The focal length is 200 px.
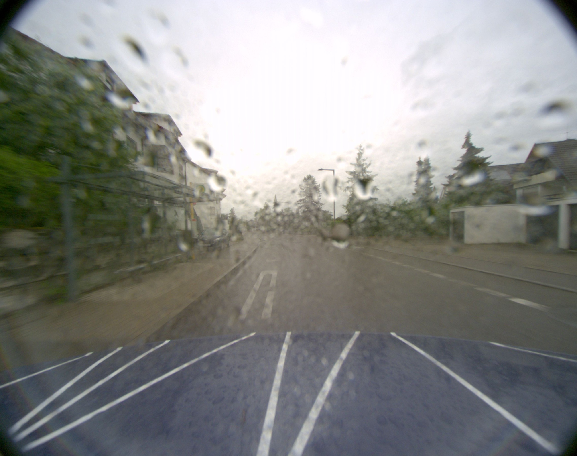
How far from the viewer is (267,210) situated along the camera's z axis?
78900 millimetres

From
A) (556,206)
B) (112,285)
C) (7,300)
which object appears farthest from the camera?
(556,206)

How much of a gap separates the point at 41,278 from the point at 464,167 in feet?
114

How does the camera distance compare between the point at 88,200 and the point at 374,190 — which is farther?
the point at 374,190

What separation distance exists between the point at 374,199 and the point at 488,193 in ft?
39.4

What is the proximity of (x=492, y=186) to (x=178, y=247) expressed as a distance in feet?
108

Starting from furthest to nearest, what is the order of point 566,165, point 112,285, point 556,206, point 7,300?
point 566,165 → point 556,206 → point 112,285 → point 7,300

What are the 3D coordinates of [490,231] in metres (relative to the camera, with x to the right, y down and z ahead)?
(12.95, 0.08, 13.06)

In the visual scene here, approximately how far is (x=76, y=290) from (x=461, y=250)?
15.6m

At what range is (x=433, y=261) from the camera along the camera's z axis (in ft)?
26.8

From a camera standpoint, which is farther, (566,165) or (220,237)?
(566,165)

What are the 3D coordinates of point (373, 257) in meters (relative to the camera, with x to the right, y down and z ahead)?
(4.12, 1.35, 9.91)

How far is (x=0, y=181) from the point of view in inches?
135

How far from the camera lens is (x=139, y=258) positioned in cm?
624

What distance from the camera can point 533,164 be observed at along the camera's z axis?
78.7 feet

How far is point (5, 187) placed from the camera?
3520mm

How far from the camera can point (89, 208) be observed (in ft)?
16.9

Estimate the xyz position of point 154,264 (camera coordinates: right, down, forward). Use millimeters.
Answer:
(-4522, 1138, 6770)

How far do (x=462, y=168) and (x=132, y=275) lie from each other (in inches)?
1302

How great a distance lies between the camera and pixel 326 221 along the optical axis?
48646 mm

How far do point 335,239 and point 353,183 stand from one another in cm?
666

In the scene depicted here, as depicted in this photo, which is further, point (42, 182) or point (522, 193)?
point (522, 193)

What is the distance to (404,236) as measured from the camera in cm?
2084
